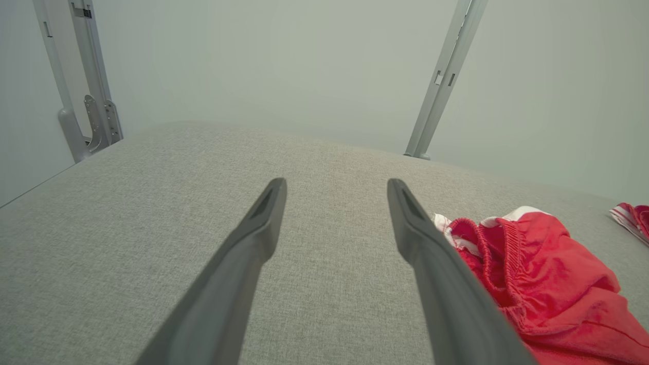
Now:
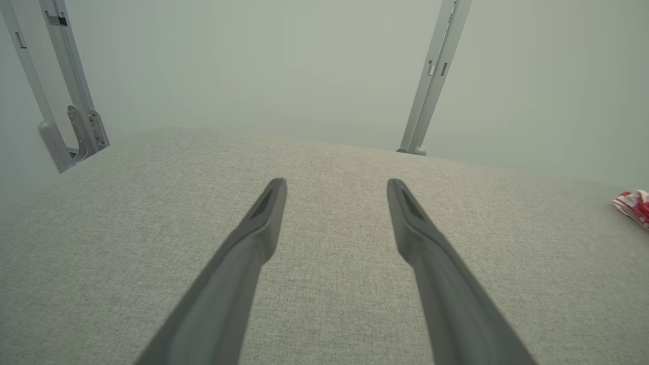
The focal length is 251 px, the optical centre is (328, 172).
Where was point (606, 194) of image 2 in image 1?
[602, 205]
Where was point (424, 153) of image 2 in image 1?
[428, 158]
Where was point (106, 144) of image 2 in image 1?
[119, 134]
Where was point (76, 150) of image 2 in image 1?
[90, 139]
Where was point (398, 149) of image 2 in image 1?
[404, 153]
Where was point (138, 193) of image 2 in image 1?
[167, 177]
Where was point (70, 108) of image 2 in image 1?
[87, 97]
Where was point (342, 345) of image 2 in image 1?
[358, 318]
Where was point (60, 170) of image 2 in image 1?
[75, 159]
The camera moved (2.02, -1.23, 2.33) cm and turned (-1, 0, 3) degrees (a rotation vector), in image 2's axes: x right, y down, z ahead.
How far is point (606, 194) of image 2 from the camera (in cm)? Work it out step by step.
Same point in image 1: (602, 205)
Lens distortion: too large to triangulate
Depth by eye ~ 44.2 cm
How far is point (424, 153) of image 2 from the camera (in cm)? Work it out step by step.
Same point in image 1: (428, 158)
Lens distortion: small
With the camera's turn undone = (428, 158) rotated by (1, 0, -3) degrees = (427, 148)
Shift in y = 148 - 153 = -5 px, too small to triangulate
Depth by eye ~ 82.3 cm
